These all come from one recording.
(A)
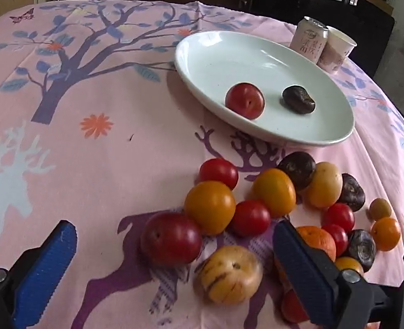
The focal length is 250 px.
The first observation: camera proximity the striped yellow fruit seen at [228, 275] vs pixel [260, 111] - The striped yellow fruit seen at [228, 275]
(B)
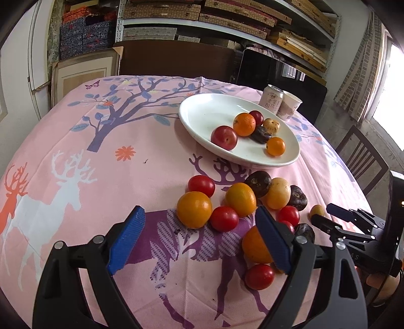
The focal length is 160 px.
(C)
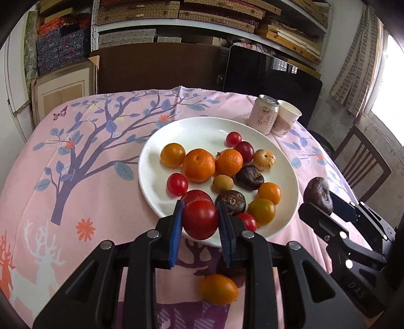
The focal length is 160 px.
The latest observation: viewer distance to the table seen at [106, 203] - 185 mm
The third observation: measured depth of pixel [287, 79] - 923 mm
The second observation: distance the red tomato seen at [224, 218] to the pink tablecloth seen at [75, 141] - 267 mm
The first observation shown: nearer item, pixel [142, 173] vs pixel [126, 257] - Pixel [126, 257]
